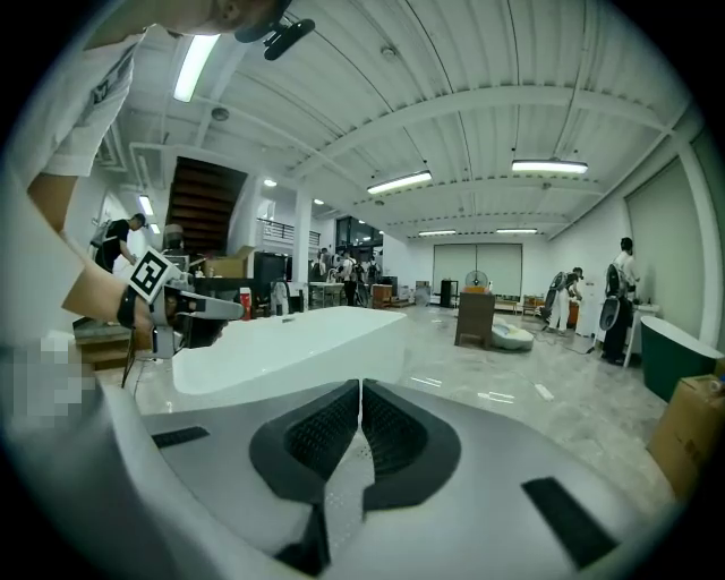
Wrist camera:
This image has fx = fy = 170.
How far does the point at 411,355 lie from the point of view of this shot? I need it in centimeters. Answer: 197.5 cm
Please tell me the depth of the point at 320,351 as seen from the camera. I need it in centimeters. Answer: 60.6 cm
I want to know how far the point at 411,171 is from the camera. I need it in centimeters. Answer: 266.3 cm
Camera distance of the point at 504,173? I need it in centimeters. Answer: 215.6 cm
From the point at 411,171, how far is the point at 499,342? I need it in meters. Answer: 3.154 m
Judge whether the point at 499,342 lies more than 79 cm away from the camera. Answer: yes
